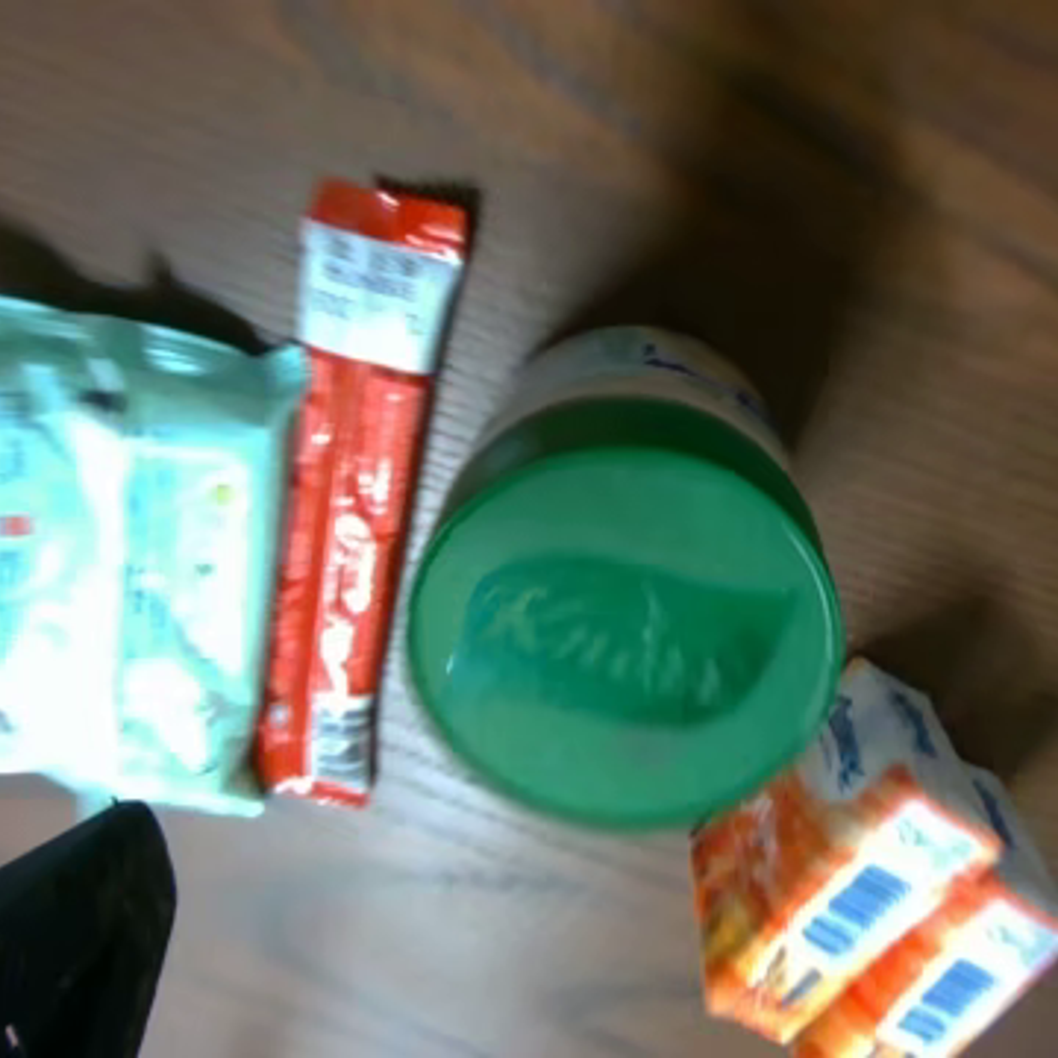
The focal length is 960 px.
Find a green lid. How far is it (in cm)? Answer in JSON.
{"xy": [624, 642], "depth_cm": 14.1}
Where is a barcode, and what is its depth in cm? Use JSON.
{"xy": [871, 894], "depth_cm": 19.8}
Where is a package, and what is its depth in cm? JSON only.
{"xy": [383, 239], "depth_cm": 19.3}
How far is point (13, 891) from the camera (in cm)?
7.4
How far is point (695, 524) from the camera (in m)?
0.14
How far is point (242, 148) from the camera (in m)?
0.19
